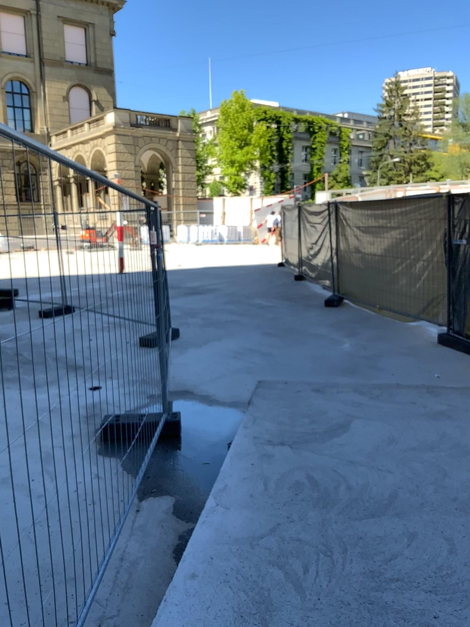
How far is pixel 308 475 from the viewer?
3412 millimetres

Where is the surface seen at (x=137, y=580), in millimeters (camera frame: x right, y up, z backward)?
(-499, -1357, -2664)

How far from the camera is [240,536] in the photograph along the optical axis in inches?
106

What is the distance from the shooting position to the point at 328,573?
2.39m

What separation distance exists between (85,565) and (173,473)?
1174mm

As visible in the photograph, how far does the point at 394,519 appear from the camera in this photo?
2.85 metres

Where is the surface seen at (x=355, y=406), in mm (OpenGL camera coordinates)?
(1076, -858, -4770)

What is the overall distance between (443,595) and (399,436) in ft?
6.15

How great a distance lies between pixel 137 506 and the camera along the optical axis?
3383mm

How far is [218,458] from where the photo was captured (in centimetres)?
403

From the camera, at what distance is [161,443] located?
4.33m

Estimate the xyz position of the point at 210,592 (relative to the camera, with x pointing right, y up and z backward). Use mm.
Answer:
(-109, -1205, -2264)

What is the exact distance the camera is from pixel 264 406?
4.86 metres

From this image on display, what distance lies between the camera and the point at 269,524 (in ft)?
9.24
